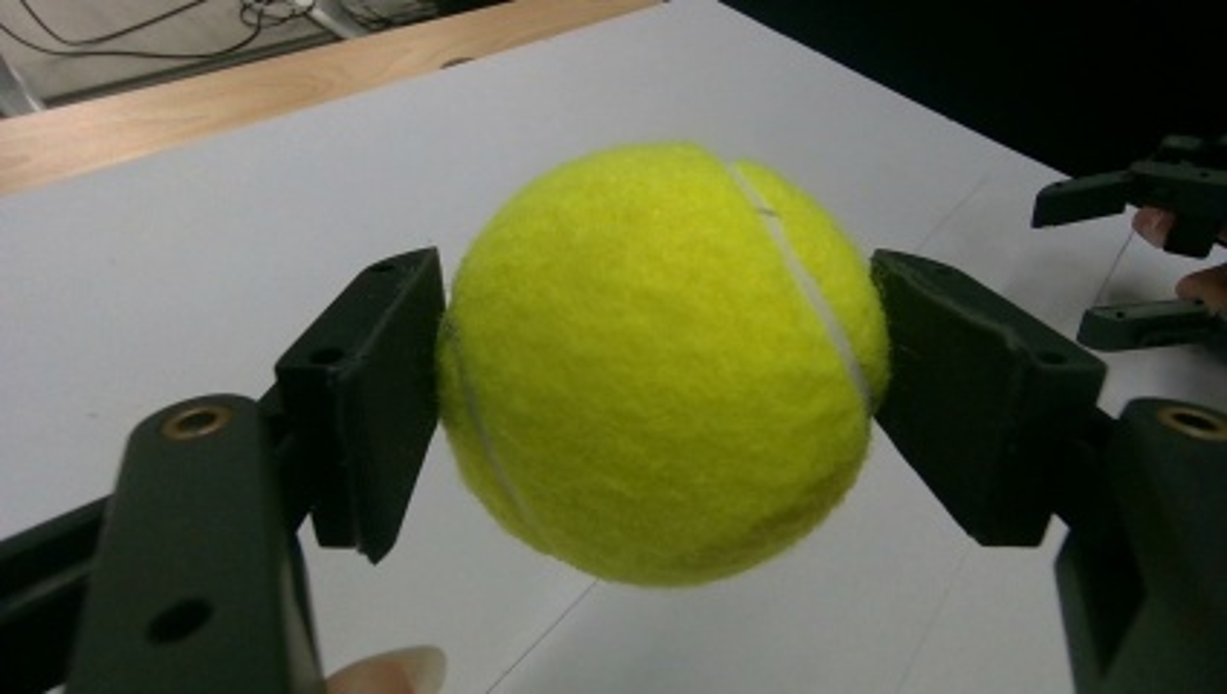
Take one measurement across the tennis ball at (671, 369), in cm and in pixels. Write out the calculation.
Physical size ≈ 6.3 cm
Opposite edges: (454, 300), (870, 432)
Size in pixels = √((870 − 454)² + (432 − 300)²) = 436 px
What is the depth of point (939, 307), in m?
0.090
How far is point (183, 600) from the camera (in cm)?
5.1
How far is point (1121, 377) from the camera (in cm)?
32.0
